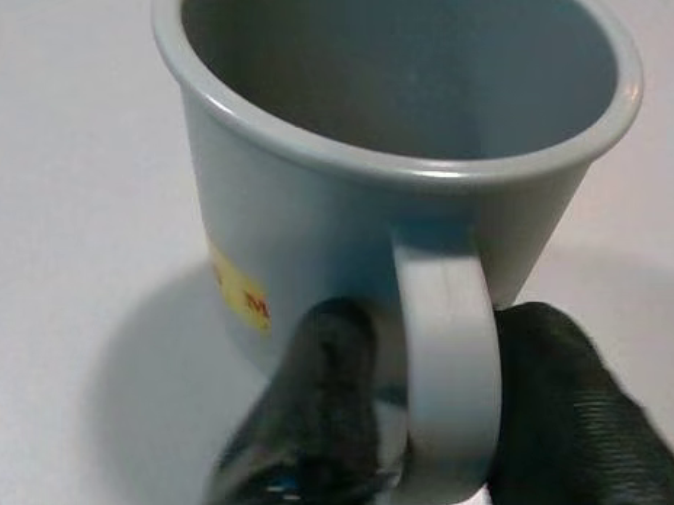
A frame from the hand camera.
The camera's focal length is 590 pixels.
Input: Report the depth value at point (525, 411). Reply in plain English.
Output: Roughly 6.7 cm.
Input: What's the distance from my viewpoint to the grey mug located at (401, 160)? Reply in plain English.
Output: I'd say 7.7 cm.
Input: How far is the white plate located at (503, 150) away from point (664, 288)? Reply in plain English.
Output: The camera can't see the white plate from here.
